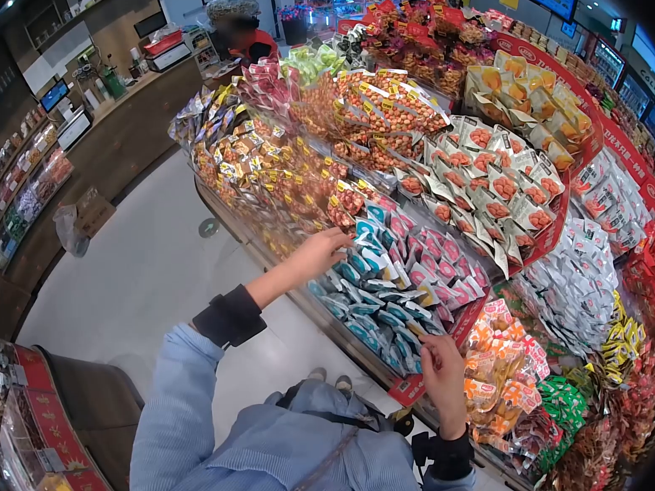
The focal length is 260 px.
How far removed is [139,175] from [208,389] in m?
2.297

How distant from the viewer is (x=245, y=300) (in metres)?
0.369

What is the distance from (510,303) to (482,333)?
0.113m

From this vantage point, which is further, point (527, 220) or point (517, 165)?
point (517, 165)

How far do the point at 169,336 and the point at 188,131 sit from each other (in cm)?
69.5

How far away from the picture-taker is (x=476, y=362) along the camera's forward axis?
0.387 m

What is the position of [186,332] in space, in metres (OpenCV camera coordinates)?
(-0.199, 0.124, 0.315)

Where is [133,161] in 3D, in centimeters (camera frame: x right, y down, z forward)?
(-160.6, -72.2, 163.4)

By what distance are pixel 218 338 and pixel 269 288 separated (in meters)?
0.113

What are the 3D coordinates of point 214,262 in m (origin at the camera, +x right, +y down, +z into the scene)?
(-0.755, 0.113, 1.616)

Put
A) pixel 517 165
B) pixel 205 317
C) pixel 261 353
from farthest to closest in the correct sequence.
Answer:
pixel 261 353
pixel 517 165
pixel 205 317

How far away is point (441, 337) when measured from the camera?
333mm

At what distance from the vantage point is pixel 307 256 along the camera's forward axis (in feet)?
1.307

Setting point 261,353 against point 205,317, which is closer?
point 205,317

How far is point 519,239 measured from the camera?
1.209 feet

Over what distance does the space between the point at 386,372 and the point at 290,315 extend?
0.780 meters

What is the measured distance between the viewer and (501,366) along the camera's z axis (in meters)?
0.397

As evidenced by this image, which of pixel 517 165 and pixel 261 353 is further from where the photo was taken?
pixel 261 353

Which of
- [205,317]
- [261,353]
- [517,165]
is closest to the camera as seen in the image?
[205,317]

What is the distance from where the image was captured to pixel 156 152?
179.0cm

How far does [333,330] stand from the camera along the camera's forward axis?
2.274ft

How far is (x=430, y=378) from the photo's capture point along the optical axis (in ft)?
0.998

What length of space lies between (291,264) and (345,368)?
3.628 feet
